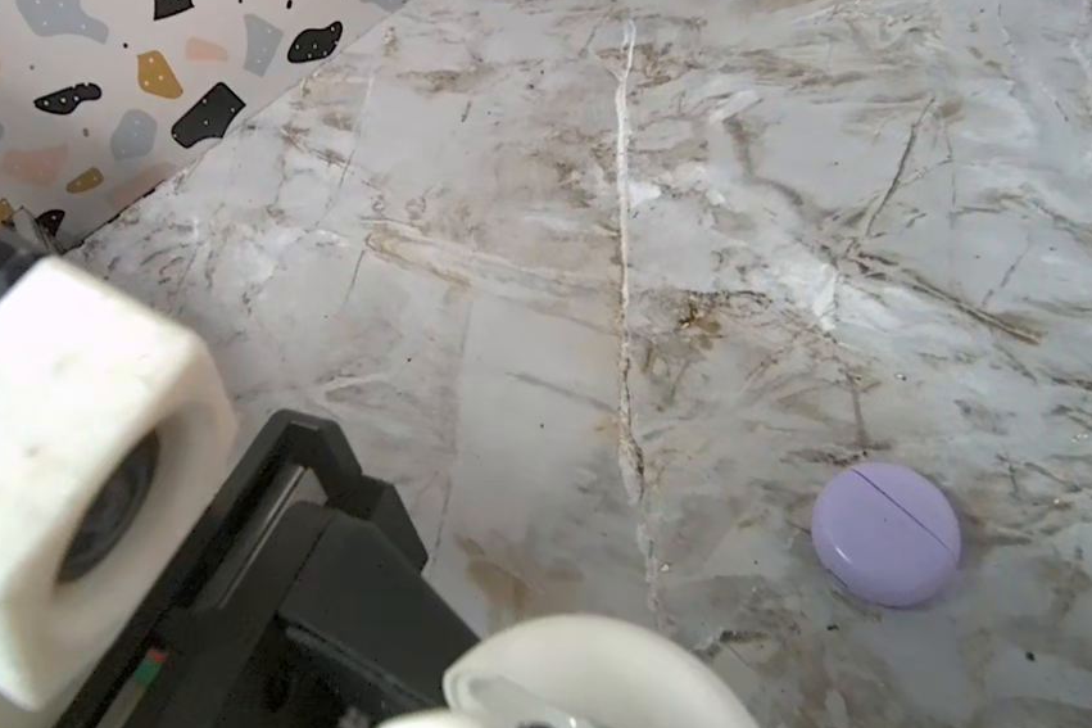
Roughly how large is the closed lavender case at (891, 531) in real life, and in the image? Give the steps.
Real size ≈ 5.0 cm
Edges: (839, 584), (937, 486)
Apparent size = √((937 − 839)² + (584 − 486)²) = 139 px
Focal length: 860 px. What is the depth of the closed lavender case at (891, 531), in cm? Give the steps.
Distance from the camera = focal length × real size / apparent size = 860 × 5.0 / 139 = 30.9 cm
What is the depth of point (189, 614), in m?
0.144
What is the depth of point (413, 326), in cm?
45.8
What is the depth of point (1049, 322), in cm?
36.0
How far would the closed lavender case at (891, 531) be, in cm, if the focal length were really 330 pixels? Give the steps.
Distance from the camera = focal length × real size / apparent size = 330 × 5.0 / 139 = 11.9 cm
